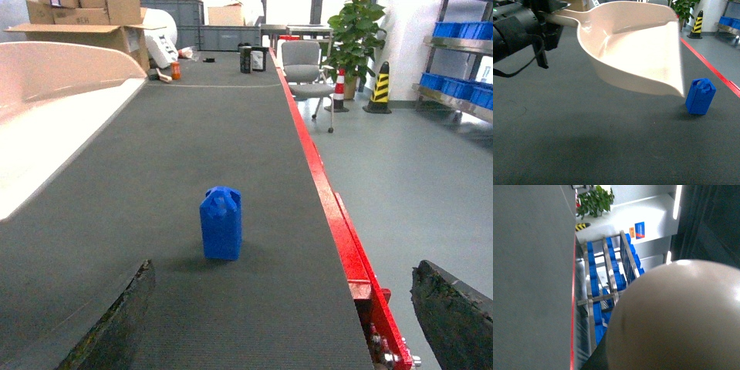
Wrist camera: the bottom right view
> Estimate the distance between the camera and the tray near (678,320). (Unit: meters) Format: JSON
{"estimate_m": 0.075}
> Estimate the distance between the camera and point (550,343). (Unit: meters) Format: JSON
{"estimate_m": 0.465}
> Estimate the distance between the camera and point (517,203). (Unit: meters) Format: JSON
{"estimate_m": 0.477}
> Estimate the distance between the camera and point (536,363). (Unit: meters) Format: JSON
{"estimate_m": 0.377}
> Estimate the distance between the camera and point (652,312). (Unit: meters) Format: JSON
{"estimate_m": 0.080}
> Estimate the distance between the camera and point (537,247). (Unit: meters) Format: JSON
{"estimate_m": 0.534}
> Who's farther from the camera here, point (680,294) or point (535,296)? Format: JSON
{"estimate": "point (535,296)"}
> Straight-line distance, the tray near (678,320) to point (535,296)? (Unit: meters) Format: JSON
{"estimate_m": 0.465}
